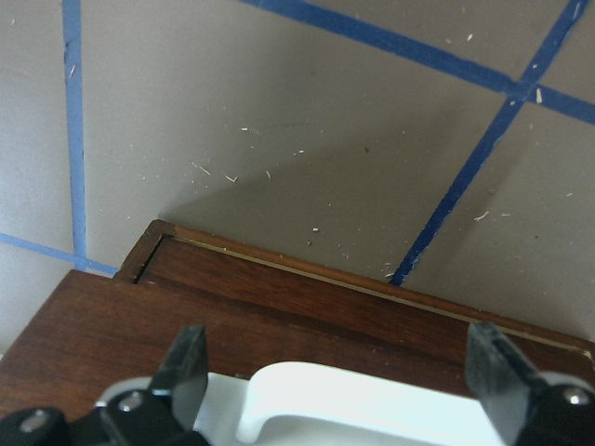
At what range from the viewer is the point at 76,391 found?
0.631ft

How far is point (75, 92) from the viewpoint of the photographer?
261 millimetres

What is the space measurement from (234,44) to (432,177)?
0.14 m

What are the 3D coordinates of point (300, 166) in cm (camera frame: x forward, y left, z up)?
(27.2, 0.3, 3.5)

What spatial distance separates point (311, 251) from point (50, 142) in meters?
0.19

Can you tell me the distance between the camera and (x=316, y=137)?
0.26 meters

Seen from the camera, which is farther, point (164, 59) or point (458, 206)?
point (458, 206)

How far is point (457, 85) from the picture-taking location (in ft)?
0.75

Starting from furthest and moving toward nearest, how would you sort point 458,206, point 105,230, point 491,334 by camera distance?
1. point 105,230
2. point 458,206
3. point 491,334

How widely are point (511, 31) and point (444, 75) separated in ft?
0.12

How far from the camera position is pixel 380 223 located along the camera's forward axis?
0.956 feet

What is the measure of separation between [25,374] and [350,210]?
197 millimetres

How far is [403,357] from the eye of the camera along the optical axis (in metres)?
0.28

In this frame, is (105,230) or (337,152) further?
(105,230)

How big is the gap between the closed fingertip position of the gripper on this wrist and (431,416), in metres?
0.07

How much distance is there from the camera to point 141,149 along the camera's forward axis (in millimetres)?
280

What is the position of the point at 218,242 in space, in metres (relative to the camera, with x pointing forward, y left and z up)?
(0.311, 0.062, -0.014)

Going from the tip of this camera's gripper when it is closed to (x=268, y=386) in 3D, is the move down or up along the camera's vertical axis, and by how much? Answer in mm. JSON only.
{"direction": "down", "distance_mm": 34}

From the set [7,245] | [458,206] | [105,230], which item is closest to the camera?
[458,206]

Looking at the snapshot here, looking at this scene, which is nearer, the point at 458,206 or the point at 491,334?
the point at 491,334

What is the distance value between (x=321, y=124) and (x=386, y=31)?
0.06 metres

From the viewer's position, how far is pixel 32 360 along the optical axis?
19.7 cm

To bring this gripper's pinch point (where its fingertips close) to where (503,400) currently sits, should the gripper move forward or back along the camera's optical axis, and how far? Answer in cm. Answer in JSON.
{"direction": "back", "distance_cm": 4.3}

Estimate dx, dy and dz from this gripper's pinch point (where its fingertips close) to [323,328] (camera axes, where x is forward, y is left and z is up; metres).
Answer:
(0.120, 0.000, -0.030)

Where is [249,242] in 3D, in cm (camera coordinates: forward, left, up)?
(31.8, 4.0, -1.5)

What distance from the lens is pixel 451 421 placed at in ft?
0.62

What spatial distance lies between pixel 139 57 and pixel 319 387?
20.0 centimetres
